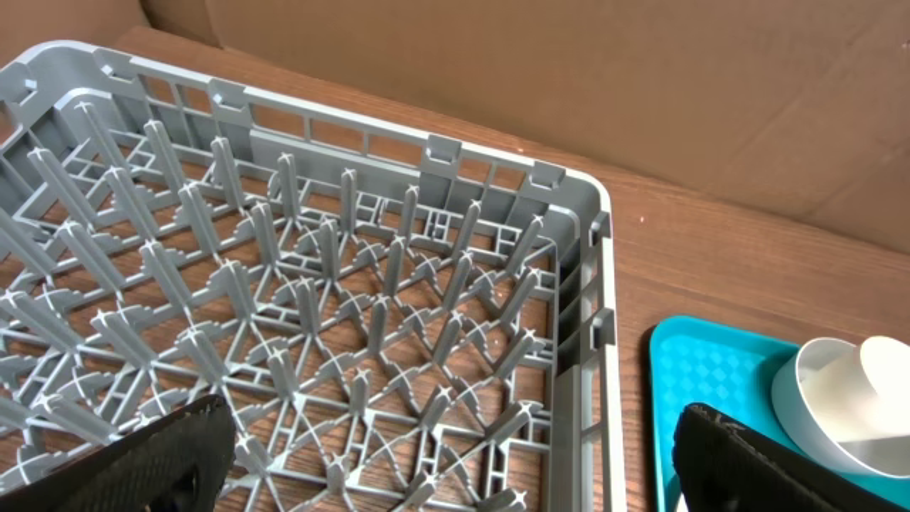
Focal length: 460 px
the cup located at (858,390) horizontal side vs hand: Right
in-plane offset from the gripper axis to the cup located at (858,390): Right by 32.4 cm; down by 18.6 cm
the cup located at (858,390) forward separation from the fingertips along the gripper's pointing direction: 21.4 cm
